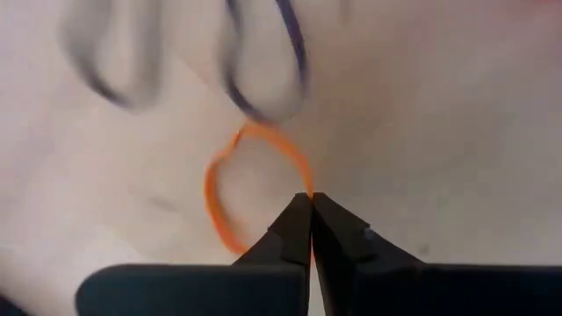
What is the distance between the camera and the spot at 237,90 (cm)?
10.2 centimeters
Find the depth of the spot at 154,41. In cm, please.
9.9 centimeters
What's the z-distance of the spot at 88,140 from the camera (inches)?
4.8 inches
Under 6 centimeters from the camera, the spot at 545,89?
nope
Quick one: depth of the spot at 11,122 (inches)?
4.9 inches
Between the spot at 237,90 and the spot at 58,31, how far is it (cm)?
7.0 centimeters
